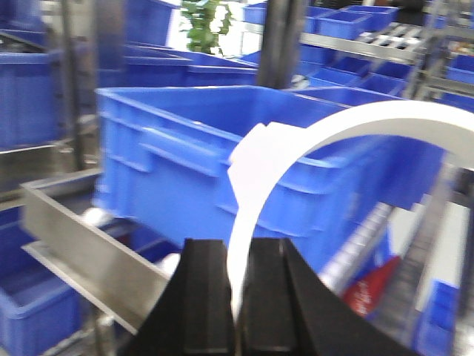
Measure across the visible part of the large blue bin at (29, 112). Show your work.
Actual span ≈ 15.8 cm
Edge pixels: (29, 53), (29, 144)
Span in the image = 144 − 53 = 91 px
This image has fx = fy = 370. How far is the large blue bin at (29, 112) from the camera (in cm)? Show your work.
Distance = focal length × actual span / span in the image = 370 × 15.8 / 91 = 64.2 cm
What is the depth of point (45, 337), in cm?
86.6
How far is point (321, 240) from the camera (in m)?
0.41
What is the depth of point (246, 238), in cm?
12.8
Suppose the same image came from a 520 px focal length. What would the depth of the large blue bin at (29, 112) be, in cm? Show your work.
Distance = focal length × actual span / span in the image = 520 × 15.8 / 91 = 90.3 cm
